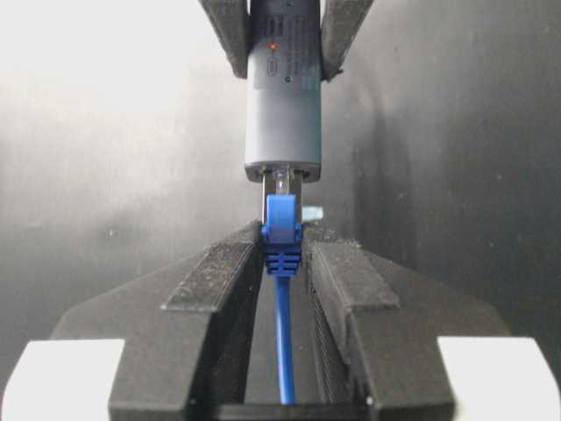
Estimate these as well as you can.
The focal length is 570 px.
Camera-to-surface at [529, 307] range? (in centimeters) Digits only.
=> 24.5
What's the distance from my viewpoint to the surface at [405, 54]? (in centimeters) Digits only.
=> 28.0
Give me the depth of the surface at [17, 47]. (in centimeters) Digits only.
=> 30.8
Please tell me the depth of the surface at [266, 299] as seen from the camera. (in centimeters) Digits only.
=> 25.8
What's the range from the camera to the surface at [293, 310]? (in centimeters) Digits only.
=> 25.6
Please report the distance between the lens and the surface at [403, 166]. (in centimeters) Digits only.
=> 26.6
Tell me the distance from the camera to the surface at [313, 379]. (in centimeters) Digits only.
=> 24.4
